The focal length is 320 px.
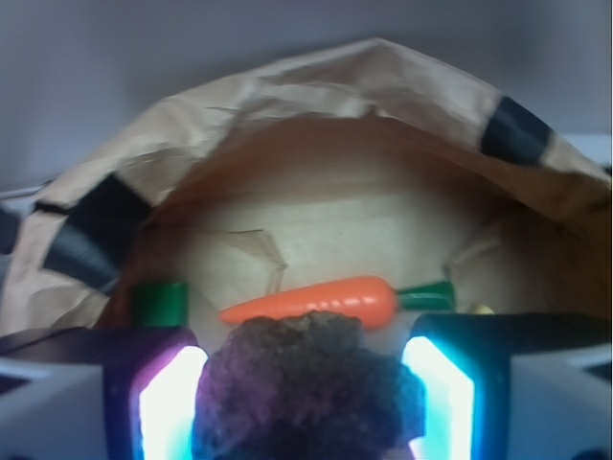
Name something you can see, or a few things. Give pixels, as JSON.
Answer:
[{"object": "rock", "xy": [305, 382]}, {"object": "carrot", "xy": [317, 301]}]

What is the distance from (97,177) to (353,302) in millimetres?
132

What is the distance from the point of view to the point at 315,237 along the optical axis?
19.5 centimetres

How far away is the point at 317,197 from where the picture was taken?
195 mm

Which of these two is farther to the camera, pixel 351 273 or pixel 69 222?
pixel 351 273

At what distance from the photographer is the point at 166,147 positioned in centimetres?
11.7

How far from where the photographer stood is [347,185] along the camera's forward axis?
192 mm

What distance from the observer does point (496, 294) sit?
0.180 m

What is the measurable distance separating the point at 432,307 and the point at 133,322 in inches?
7.05

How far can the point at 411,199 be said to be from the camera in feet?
0.625

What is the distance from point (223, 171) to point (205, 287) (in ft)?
0.238

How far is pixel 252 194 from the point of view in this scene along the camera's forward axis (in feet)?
0.647

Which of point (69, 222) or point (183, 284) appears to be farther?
point (183, 284)

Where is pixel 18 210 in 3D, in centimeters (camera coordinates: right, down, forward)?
(-23.0, -2.0, 24.9)

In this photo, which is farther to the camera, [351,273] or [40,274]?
[351,273]

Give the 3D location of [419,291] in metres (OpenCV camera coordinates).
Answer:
(0.075, 0.034, 0.184)

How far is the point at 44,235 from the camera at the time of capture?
0.105 meters

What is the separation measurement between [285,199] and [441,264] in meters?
0.102
